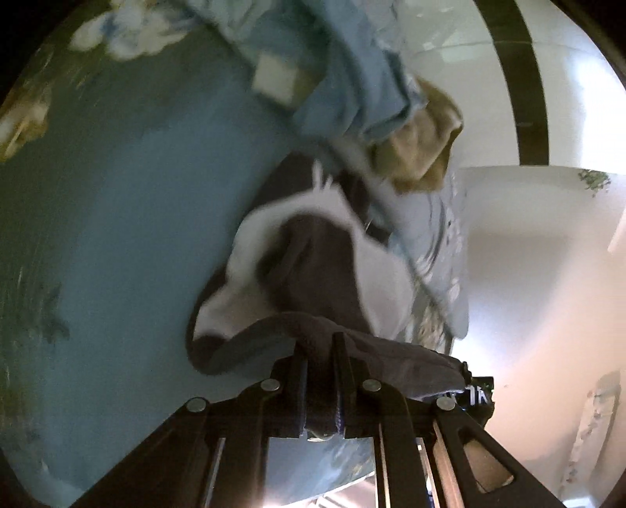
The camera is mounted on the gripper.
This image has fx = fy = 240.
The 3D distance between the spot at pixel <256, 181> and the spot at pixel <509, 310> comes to 1960 millimetres.
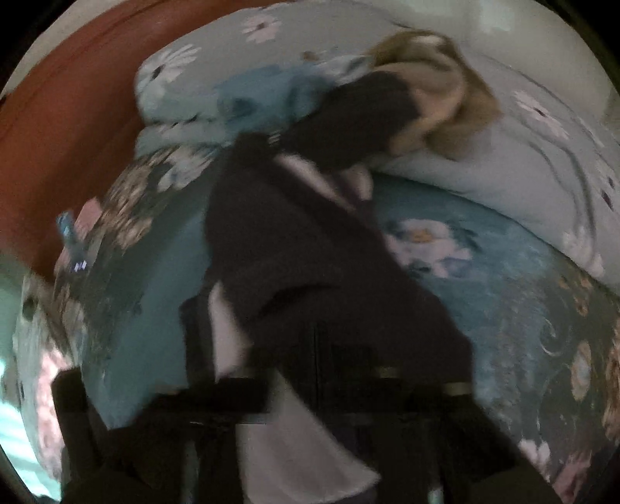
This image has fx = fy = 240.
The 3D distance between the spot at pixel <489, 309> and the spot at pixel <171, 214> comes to 526 millimetres.
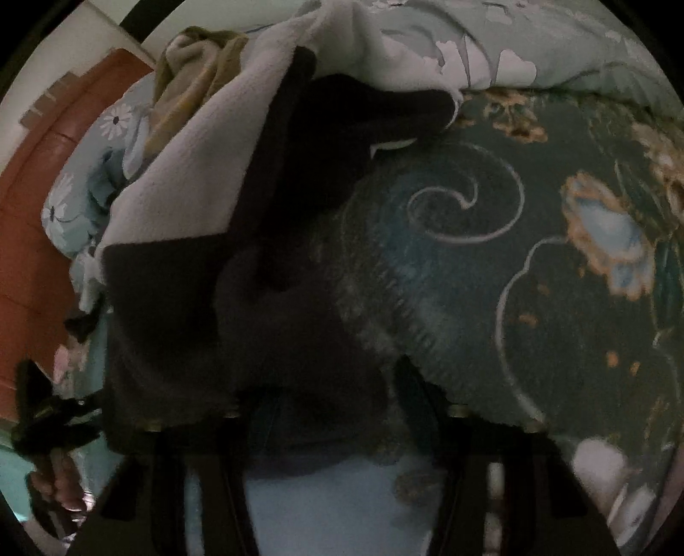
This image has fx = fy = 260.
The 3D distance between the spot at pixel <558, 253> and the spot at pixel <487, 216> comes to 44 millimetres.
